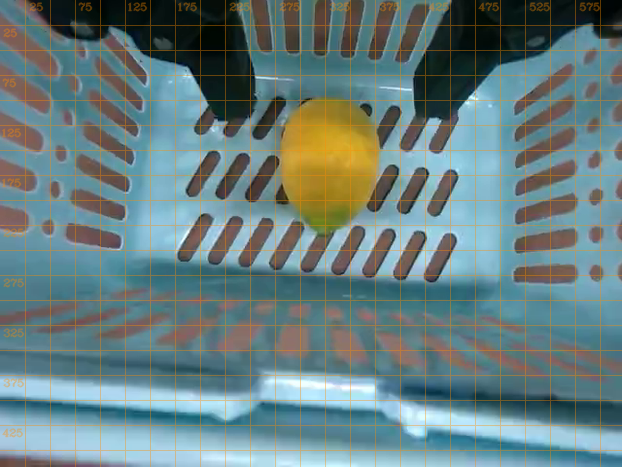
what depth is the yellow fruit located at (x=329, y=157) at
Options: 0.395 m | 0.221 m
0.221 m
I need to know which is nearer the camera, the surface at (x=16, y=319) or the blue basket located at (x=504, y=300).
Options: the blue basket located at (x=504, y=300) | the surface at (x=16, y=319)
the surface at (x=16, y=319)
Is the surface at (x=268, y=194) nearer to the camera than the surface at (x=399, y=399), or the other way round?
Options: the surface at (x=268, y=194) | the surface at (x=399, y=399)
the surface at (x=399, y=399)
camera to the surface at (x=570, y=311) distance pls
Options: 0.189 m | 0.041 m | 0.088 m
0.189 m
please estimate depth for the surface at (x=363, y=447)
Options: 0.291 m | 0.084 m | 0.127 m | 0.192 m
0.084 m
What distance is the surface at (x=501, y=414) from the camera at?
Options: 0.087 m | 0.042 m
0.087 m
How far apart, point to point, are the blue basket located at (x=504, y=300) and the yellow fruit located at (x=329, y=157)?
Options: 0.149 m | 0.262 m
0.149 m
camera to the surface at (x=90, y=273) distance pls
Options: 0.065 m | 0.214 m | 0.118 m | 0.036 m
0.214 m
